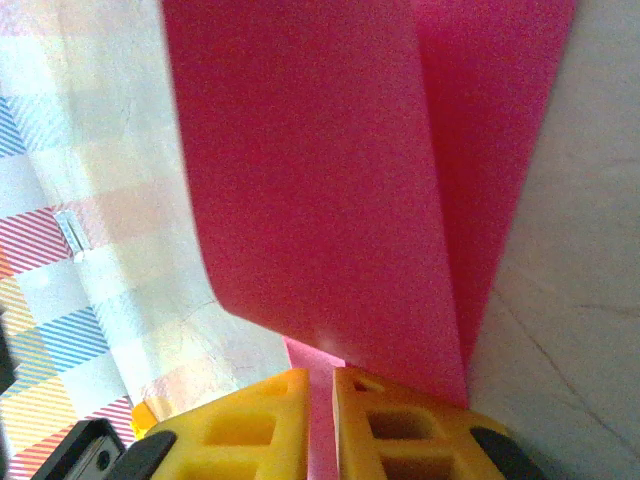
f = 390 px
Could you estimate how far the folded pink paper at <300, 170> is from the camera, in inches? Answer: Roughly 3.0 inches from the viewpoint.
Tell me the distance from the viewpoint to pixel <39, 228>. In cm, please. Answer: Roughly 61.4 centimeters.
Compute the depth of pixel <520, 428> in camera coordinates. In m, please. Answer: I'd say 0.061 meters.
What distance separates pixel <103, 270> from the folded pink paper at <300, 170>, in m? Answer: My estimate is 0.342 meters.
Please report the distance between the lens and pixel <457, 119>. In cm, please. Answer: That's 5.1 centimeters.
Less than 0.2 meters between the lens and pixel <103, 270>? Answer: No.
